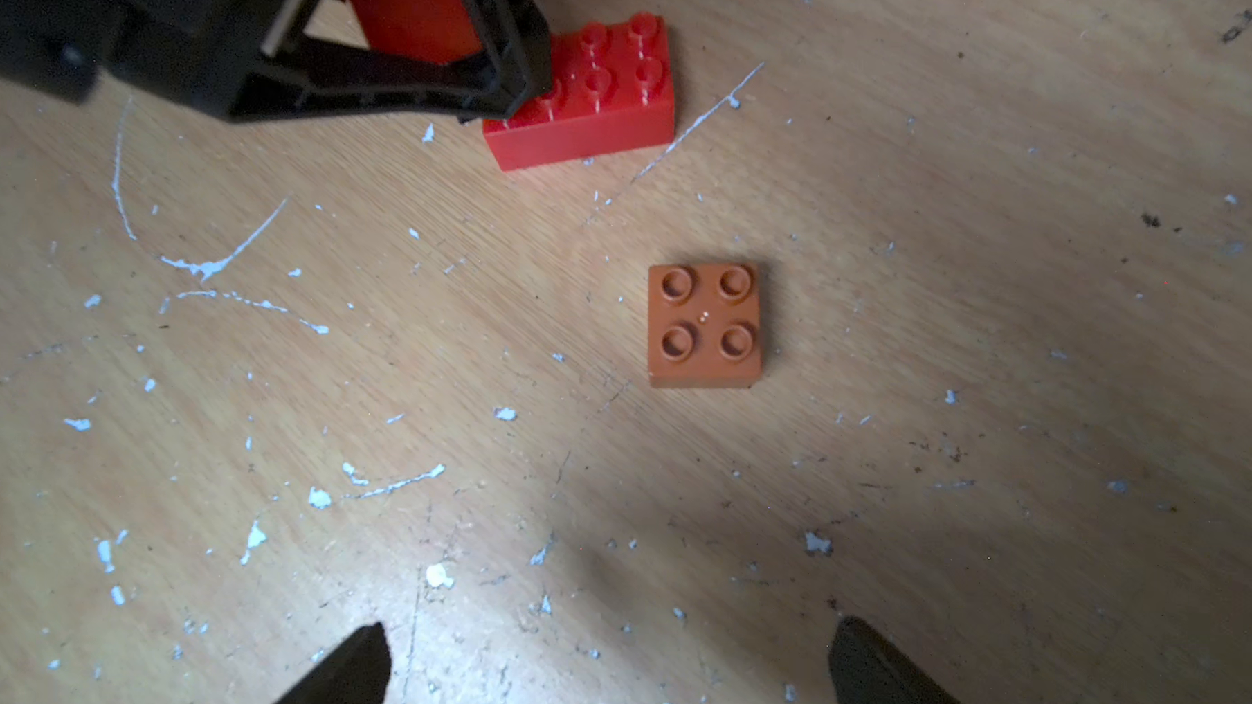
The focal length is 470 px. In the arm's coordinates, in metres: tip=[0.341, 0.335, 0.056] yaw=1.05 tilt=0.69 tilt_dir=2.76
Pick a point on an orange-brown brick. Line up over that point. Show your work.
Orange-brown brick: at (702, 298)
Spot straight below the gripper: (617, 597)
Gap right in the image ≈ 0.026 m
Gap up in the image ≈ 0.079 m
Image right, in the arm's axes = (cos(yaw), sin(yaw)) = (cos(1.05), sin(1.05)) = (0.498, 0.867)
Image up, in the arm's axes = (-sin(yaw), cos(yaw)) = (-0.867, 0.498)
Move = gap right · image right + gap up · image up = 0.026 · (0.498, 0.867) + 0.079 · (-0.867, 0.498) = (-0.056, 0.062) m
New position = tip + move = (0.341, 0.335) + (-0.056, 0.062) = (0.285, 0.397) m
Length of the move = √((-0.056)² + 0.062²) = 0.084 m
Lined up already (within 0.02 m)? 0.084 ≥ 0.02, so no
